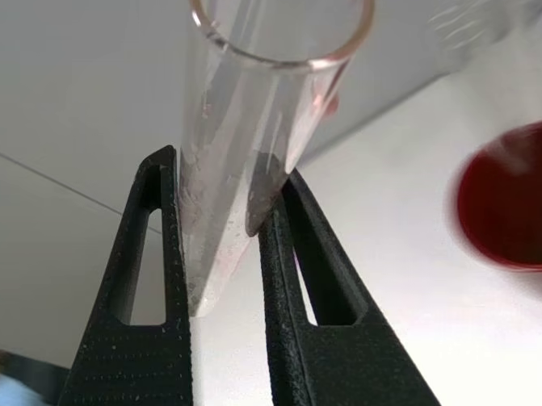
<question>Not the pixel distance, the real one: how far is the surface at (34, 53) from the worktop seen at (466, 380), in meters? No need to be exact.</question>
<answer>0.39 m</answer>
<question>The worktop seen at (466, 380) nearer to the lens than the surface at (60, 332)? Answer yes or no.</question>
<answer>Yes</answer>
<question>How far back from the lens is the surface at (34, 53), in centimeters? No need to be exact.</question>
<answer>40 cm</answer>
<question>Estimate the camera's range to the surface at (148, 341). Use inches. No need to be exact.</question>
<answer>3 in</answer>
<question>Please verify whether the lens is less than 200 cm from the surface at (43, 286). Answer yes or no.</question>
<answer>Yes</answer>
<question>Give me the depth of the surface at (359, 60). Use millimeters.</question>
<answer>448 mm</answer>
